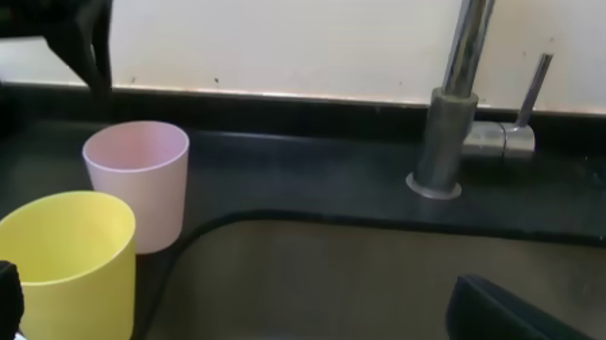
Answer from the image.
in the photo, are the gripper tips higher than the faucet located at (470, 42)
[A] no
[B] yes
A
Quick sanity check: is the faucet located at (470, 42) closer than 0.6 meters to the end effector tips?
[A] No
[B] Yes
B
